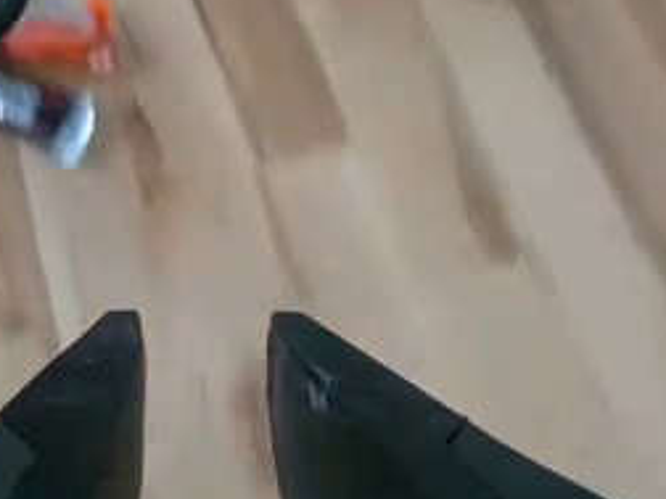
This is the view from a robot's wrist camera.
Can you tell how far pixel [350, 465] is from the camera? 0.077 m
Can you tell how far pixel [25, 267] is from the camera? 0.315 m
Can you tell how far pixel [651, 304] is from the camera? 0.348 m
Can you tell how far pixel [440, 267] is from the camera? 0.341 m
